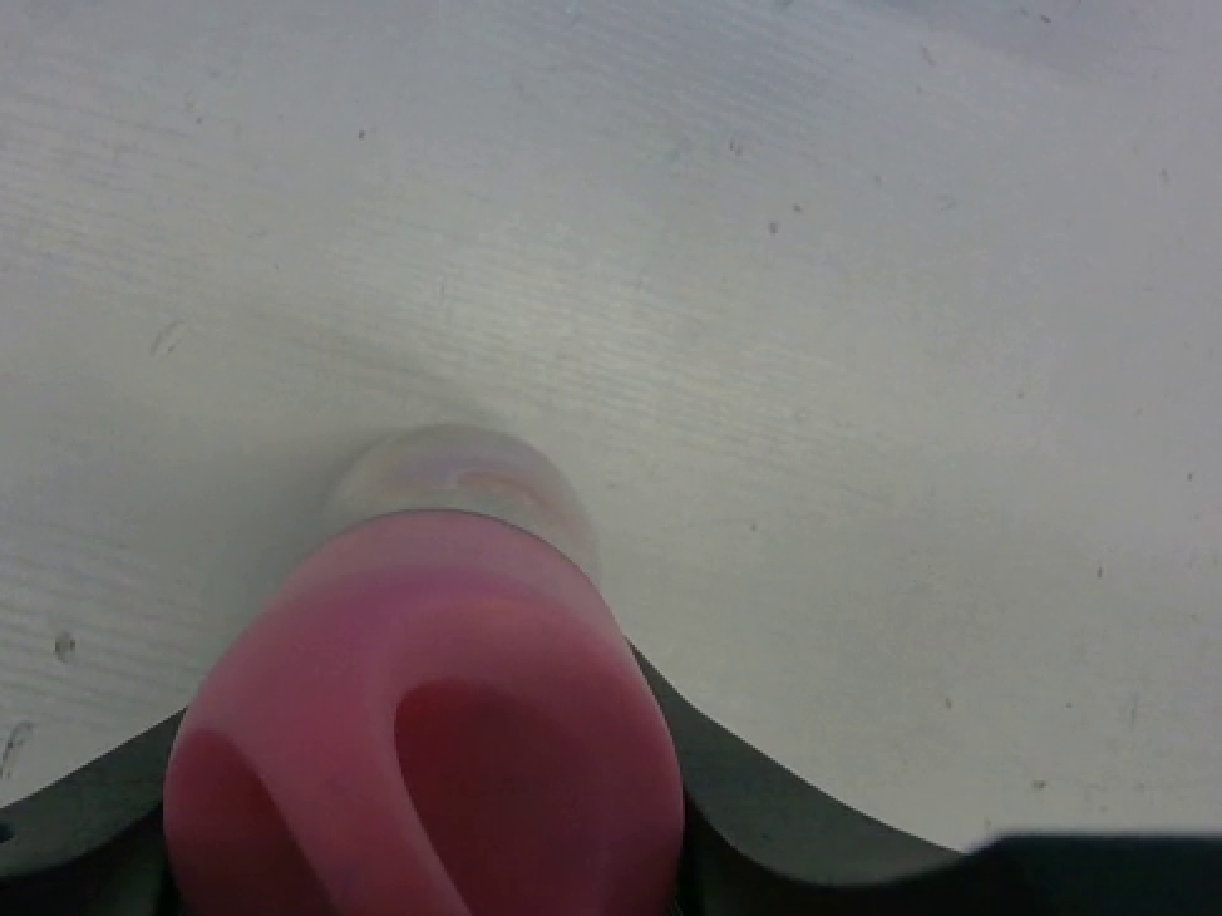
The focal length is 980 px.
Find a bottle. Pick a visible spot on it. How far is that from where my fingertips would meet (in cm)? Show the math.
Where the fingertips would meet: at (440, 704), depth ≈ 14.8 cm
Bottle: at (425, 811), depth ≈ 8.1 cm
Ahead = object depth - fingertip depth = 8.1 - 14.8 = -6.7 cm
Right of the fingertips ≈ 0.2 cm
Down from the fingertips ≈ -0.2 cm
Distance = sqrt(ahead^2 + right^2 + down^2) = sqrt((-6.7)^2 + 0.2^2 + (-0.2)^2) = 6.7 cm
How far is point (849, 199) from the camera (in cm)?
20.4
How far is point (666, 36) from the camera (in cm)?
19.4
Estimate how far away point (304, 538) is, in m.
0.192
